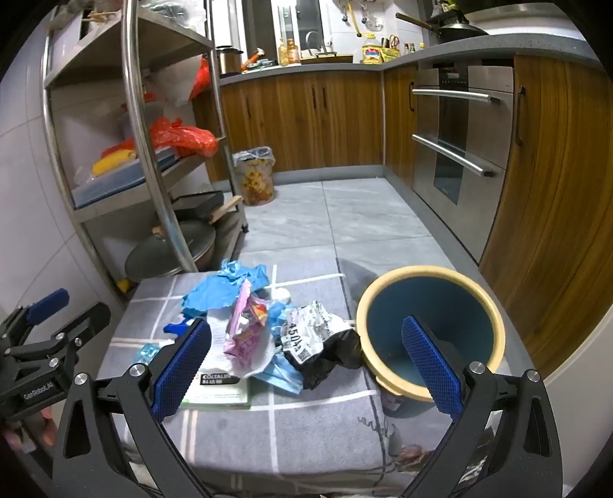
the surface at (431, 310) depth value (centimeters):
42.9
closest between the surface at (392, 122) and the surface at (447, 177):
surface at (447, 177)
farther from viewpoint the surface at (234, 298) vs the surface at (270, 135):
surface at (270, 135)
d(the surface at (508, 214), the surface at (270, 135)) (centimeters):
133.0
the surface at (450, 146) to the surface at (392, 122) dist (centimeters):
62.2
